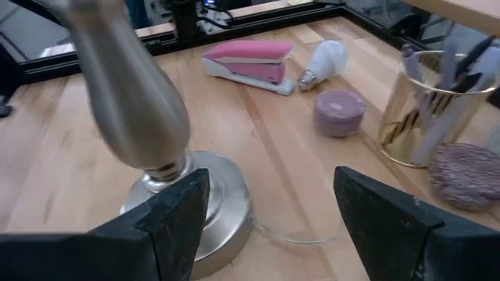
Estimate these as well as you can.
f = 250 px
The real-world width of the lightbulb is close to 4.6cm.
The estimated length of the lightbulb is 7.3cm.
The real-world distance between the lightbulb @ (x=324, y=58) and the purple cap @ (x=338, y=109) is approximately 11.5cm.
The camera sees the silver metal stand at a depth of 15.6cm.
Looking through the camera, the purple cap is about 30.7cm away.
